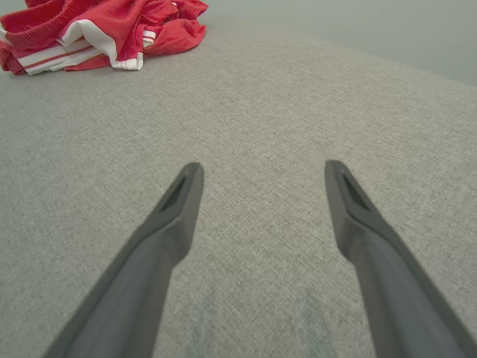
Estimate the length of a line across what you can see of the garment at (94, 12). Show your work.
Physical span ≈ 25.2 cm
Edge pixels: (0, 17), (206, 8)
Apparent span = √((206 − 0)² + (17 − 8)²) = 206 px
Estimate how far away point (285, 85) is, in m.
0.302
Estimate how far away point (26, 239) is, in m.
0.190
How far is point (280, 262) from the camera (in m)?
0.160
